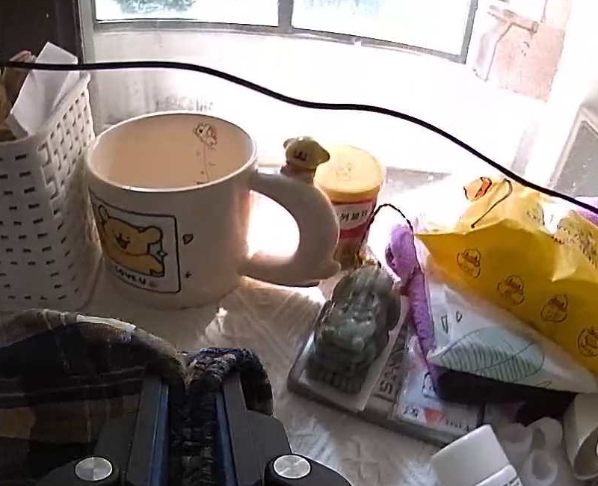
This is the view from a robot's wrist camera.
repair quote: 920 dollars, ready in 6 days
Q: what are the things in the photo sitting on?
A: they're on a surface with a white patterned cover, next to a bright window.
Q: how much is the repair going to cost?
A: 920 dollars
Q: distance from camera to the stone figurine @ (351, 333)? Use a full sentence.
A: The estimated depth of the stone figurine @ (351, 333) from the camera is 19.9 cm.
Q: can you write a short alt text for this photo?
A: a cartoon bear mug, a green carved figurine and a yellow bag sit in bright light by a window.
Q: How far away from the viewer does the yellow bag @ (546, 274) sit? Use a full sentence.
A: The camera sees the yellow bag @ (546, 274) at a depth of 21.7 cm.
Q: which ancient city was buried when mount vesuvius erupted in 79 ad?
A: pompeii was buried by the eruption, along with nearby herculaneum.
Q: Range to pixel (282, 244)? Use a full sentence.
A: The scene depth at pixel (282, 244) is 26.8 cm.
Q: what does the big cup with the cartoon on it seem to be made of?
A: glazed ceramic
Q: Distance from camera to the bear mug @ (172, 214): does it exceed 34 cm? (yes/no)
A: no
